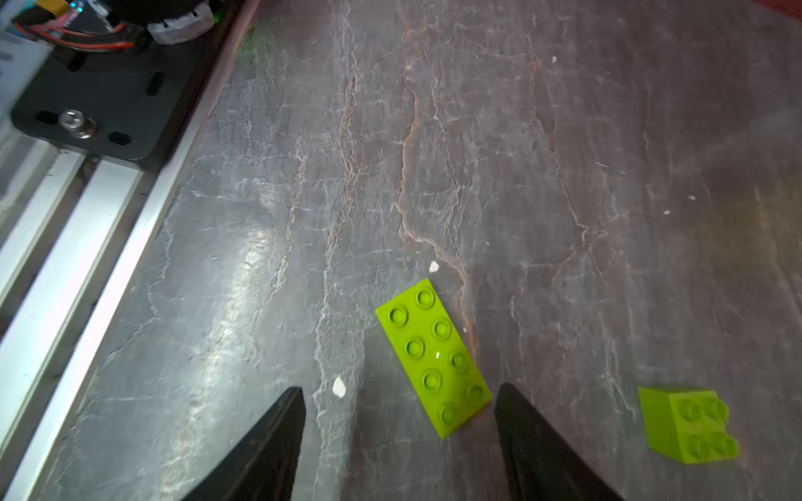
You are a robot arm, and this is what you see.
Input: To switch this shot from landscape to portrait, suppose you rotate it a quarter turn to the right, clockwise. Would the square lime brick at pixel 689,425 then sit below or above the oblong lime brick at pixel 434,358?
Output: Below
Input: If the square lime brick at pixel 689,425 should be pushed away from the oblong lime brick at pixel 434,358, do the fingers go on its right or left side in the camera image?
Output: Left
